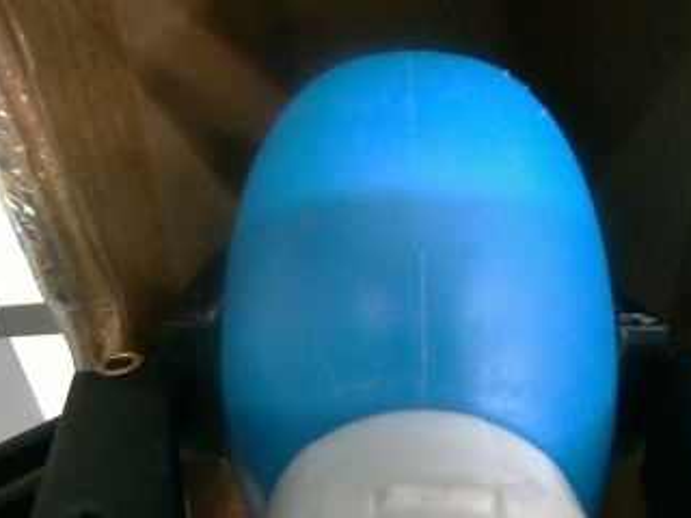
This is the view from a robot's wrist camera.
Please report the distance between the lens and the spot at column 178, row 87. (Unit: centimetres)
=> about 9.0 centimetres
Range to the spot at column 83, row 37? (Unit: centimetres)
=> about 6.2 centimetres
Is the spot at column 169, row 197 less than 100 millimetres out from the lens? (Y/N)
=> Y
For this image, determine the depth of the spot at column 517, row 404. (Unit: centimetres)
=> about 6.3 centimetres
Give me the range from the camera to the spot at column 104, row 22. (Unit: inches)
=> about 2.7 inches
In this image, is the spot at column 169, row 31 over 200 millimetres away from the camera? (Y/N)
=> N
